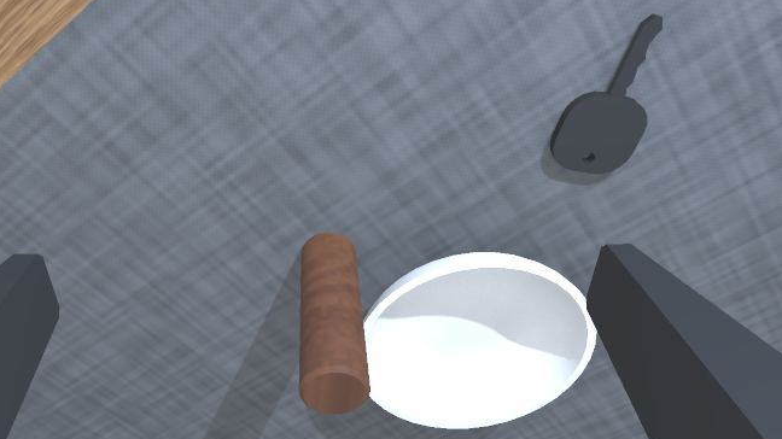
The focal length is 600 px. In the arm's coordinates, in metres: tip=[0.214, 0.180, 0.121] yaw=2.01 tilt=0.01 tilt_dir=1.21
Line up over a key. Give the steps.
Key: pixel (606, 116)
Going straight down, the gripper lands at: (315, 77)
Error right in the picture: about 0.089 m
Error up in the picture: about -0.013 m
Picture right, in the arm's axes = (cos(yaw), sin(yaw)) = (cos(2.01), sin(2.01)) = (-0.425, 0.905)
Picture up, in the arm's axes = (-sin(yaw), cos(yaw)) = (-0.905, -0.425)
Move = error right * picture right + error up * picture up = 0.089 * (-0.425, 0.905) + (-0.013) * (-0.905, -0.425) = (-0.026, 0.086) m
Goal = tip + move = (0.214, 0.180) + (-0.026, 0.086) = (0.188, 0.266) m
Length of the move = sqrt((-0.026)^2 + 0.086^2) = 0.090 m
Already lined up (within 0.02 m)? 0.090 >= 0.02, so no
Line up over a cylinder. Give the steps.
Cylinder: pixel (331, 327)
Going straight down, the gripper lands at: (315, 77)
Error right in the picture: about 0.002 m
Error up in the picture: about -0.056 m
Picture right, in the arm's axes = (cos(yaw), sin(yaw)) = (cos(2.01), sin(2.01)) = (-0.425, 0.905)
Picture up, in the arm's axes = (-sin(yaw), cos(yaw)) = (-0.905, -0.425)
Move = error right * picture right + error up * picture up = 0.002 * (-0.425, 0.905) + (-0.056) * (-0.905, -0.425) = (0.050, 0.026) m
Goal = tip + move = (0.214, 0.180) + (0.050, 0.026) = (0.264, 0.206) m
Length of the move = sqrt(0.050^2 + 0.026^2) = 0.056 m
Already lined up (within 0.02 m)? 0.056 >= 0.02, so no
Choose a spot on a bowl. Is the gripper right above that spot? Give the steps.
Bowl: pixel (476, 340)
Going straight down, the gripper lands at: (315, 77)
Error right in the picture: about 0.060 m
Error up in the picture: about -0.109 m
Picture right, in the arm's axes = (cos(yaw), sin(yaw)) = (cos(2.01), sin(2.01)) = (-0.425, 0.905)
Picture up, in the arm's axes = (-sin(yaw), cos(yaw)) = (-0.905, -0.425)
Move = error right * picture right + error up * picture up = 0.060 * (-0.425, 0.905) + (-0.109) * (-0.905, -0.425) = (0.073, 0.101) m
Goal = tip + move = (0.214, 0.180) + (0.073, 0.101) = (0.287, 0.281) m
Length of the move = sqrt(0.073^2 + 0.101^2) = 0.125 m
Lined up (within 0.02 m)? 0.125 >= 0.02, so no
